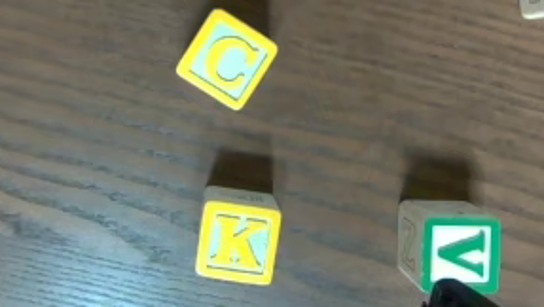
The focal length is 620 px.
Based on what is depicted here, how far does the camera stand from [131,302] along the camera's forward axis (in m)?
0.273

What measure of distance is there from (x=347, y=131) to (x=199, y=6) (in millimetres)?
84

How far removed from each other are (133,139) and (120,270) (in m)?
0.058

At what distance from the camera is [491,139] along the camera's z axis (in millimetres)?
281

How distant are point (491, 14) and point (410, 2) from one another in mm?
35

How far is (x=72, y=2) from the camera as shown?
0.252m

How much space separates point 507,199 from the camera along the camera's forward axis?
0.286 meters

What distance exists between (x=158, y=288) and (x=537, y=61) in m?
0.192

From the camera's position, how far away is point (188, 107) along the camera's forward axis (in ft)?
0.867

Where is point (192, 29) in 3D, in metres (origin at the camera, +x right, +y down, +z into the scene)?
(-0.035, -0.053, 0.260)

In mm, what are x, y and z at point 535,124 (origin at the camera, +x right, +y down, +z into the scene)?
(112, -14, 282)

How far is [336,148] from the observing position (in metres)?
0.274

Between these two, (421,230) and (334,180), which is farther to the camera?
(334,180)

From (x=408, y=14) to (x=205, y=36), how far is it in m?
0.093

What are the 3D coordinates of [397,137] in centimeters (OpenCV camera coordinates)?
(5.3, -0.8, 27.6)

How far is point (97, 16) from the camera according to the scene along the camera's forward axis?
10.02 inches

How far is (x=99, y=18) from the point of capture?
0.255m

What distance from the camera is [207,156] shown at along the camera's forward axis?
268mm

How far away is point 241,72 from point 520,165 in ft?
0.436
